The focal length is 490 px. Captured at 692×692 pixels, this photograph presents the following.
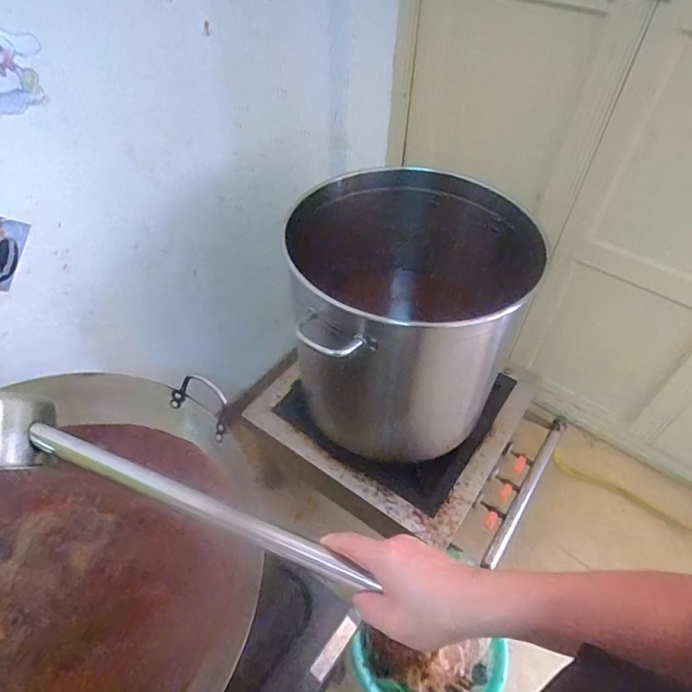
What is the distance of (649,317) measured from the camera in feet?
4.039

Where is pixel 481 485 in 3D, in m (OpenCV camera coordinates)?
(0.299, 0.307, 1.069)

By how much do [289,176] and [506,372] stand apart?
766 millimetres

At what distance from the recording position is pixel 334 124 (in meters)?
1.096

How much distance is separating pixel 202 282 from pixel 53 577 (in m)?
0.739

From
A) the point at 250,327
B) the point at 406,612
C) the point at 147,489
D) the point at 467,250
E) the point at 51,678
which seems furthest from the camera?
the point at 250,327

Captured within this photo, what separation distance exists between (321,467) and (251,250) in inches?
22.69

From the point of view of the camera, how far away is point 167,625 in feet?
2.091

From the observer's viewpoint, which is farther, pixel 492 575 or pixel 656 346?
pixel 656 346

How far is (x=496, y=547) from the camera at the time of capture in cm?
104.6

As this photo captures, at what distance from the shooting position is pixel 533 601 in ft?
1.166

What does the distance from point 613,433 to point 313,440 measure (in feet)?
3.062

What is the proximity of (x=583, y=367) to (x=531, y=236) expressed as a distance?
0.566m

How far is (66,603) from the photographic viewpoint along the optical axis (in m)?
0.616

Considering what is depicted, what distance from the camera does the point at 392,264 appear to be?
3.867 feet

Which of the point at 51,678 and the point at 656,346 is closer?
the point at 51,678

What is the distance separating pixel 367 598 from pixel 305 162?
3.616 ft

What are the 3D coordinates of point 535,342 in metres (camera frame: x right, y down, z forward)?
(0.543, -0.010, 1.393)

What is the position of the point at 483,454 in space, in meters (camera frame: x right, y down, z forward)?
(0.309, 0.244, 1.094)

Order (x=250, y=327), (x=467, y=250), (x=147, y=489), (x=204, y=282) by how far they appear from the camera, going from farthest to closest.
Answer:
1. (x=250, y=327)
2. (x=204, y=282)
3. (x=467, y=250)
4. (x=147, y=489)

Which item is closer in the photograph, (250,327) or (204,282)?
(204,282)

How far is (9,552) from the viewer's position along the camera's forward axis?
63.2cm

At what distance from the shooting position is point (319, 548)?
1.389 ft
